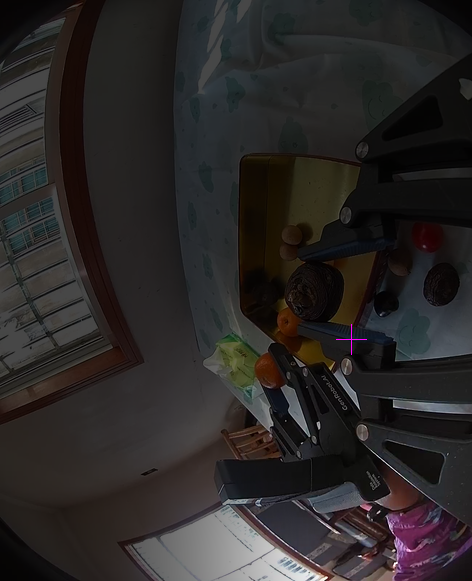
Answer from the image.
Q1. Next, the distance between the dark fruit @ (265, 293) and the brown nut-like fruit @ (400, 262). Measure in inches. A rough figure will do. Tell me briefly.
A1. About 8 inches apart.

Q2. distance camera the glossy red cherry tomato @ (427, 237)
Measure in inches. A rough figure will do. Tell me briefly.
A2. About 5 inches.

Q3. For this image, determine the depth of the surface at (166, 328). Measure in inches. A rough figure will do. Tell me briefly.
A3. Estimated at 35 inches.

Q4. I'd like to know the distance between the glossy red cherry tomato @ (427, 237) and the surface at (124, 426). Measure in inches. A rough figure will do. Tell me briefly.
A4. Just about 61 inches.

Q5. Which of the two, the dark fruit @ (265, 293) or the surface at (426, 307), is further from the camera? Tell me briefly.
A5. The dark fruit @ (265, 293), by depth.

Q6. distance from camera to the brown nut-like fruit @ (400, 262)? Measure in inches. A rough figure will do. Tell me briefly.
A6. Roughly 6 inches from the viewpoint.

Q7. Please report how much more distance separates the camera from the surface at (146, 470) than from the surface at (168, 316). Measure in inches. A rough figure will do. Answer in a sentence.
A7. It's 32 inches deeper.

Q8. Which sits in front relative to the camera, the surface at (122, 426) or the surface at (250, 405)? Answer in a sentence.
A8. The surface at (250, 405) is the nearer one.

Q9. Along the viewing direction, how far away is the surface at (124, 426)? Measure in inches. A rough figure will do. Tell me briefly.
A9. Maybe 41 inches.

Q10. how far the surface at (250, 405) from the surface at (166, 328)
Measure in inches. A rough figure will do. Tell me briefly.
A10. Roughly 19 inches in a straight line.

